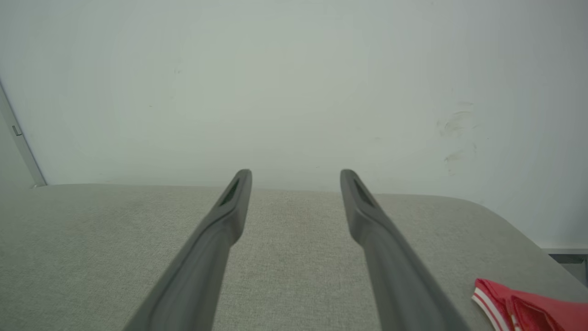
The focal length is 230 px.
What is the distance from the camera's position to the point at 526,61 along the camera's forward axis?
0.513 meters

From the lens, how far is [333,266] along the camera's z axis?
28.1 cm

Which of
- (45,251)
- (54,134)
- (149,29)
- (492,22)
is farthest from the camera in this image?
(54,134)

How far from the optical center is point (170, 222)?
370mm

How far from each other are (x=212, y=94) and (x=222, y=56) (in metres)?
0.104

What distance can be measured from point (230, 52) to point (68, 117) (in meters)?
0.604

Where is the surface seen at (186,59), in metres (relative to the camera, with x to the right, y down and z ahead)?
(-0.285, -0.275, 0.597)

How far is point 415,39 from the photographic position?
1.725 feet

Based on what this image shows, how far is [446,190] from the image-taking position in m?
0.645

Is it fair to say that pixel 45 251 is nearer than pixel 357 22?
Yes

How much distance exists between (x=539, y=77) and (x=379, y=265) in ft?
2.556

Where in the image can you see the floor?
[569, 259]

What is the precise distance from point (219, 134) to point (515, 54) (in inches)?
30.84

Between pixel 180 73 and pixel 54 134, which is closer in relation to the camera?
pixel 180 73

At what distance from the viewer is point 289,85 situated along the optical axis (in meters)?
0.590

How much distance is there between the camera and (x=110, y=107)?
2.214ft

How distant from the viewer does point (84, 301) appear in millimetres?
236

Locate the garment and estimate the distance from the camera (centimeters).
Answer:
[528,308], 18.7 centimeters

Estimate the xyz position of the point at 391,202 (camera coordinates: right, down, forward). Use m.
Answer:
(0.192, 0.079, 0.437)
